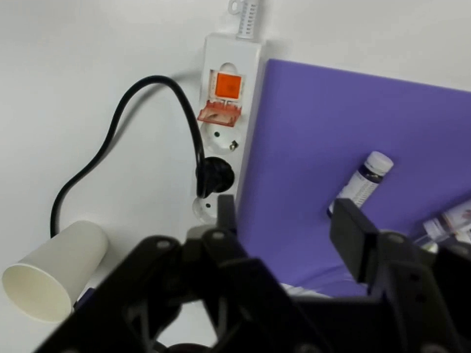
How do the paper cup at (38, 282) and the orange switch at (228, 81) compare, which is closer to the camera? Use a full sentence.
Of the paper cup at (38, 282) and the orange switch at (228, 81), the camera is closer to the orange switch.
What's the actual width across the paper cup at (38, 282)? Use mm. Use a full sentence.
For the paper cup at (38, 282), the width is 74 mm.
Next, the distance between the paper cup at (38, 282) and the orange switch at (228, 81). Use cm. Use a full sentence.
The distance from the paper cup at (38, 282) to the orange switch at (228, 81) is 32.3 cm.
